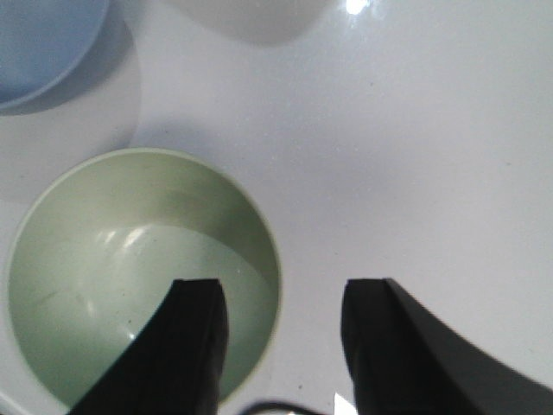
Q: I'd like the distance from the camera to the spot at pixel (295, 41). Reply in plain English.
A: That's 25.5 cm.
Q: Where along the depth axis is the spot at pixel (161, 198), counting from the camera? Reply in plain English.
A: It's about 22.6 cm away.
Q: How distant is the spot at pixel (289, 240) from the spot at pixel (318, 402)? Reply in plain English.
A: About 9.0 cm.
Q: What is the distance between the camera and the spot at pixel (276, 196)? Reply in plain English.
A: About 24.9 cm.
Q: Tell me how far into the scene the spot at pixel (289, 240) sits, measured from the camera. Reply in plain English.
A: That's 24.6 cm.
